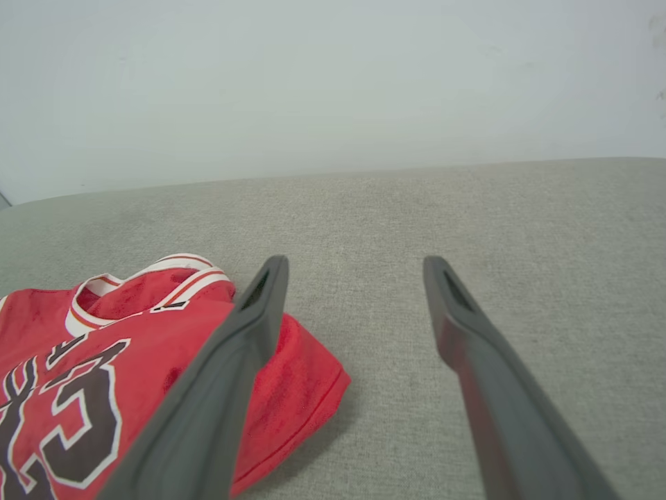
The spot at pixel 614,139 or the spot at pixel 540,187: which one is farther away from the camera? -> The spot at pixel 614,139
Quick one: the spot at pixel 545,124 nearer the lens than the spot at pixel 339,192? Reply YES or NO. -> NO
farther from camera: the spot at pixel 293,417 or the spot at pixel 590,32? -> The spot at pixel 590,32
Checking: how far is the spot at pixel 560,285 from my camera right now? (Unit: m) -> 0.230 m
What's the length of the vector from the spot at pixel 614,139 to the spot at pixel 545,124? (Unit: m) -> 0.112 m
